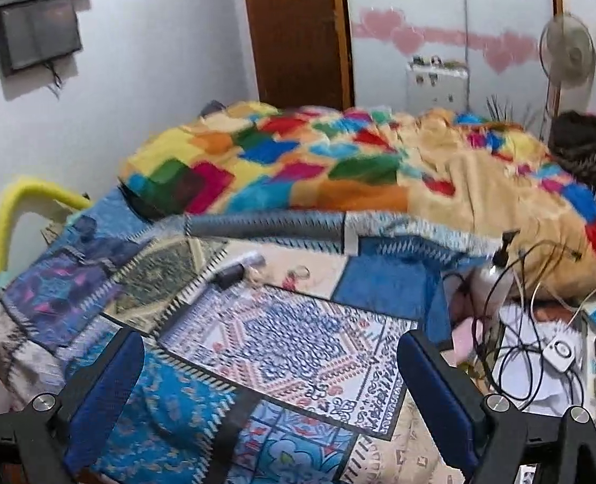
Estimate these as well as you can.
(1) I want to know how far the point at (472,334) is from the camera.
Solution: Estimated at 454 mm.
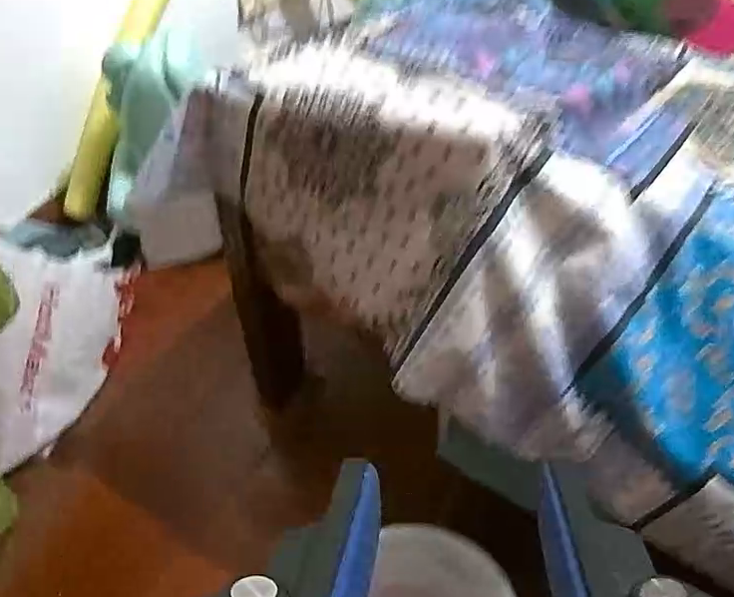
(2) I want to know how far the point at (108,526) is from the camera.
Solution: Estimated at 689 mm.
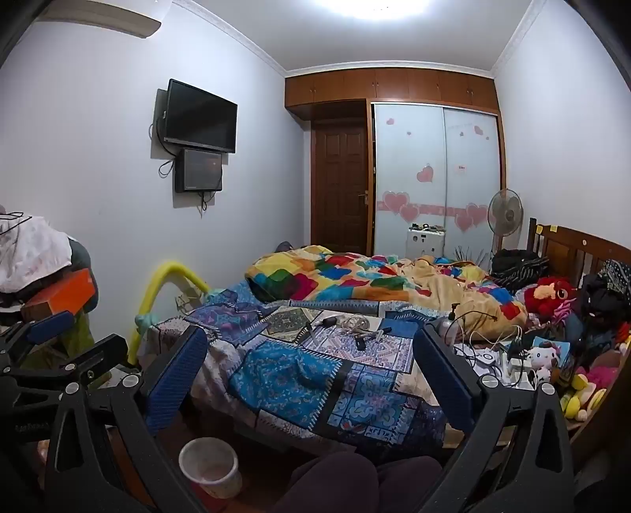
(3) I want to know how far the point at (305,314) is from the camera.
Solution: Estimated at 863 mm.
